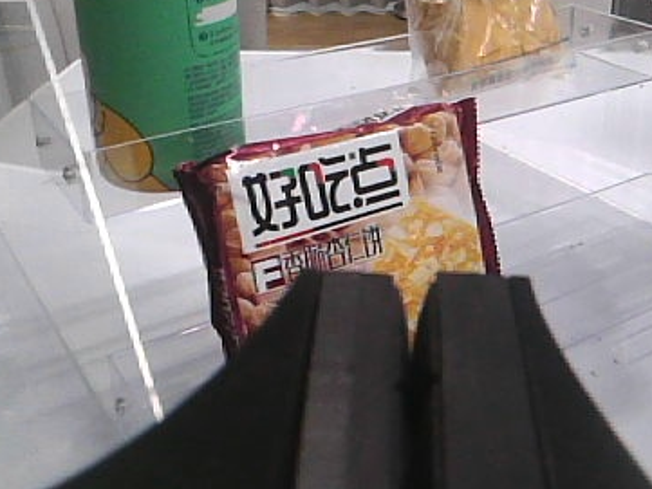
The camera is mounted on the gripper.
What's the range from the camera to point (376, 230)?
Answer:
0.38 meters
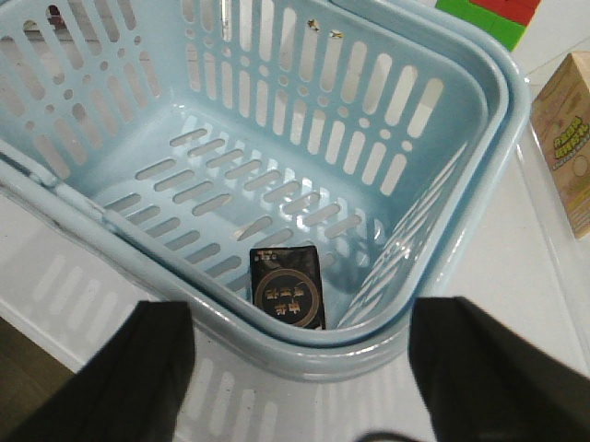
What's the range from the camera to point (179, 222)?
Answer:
0.40 meters
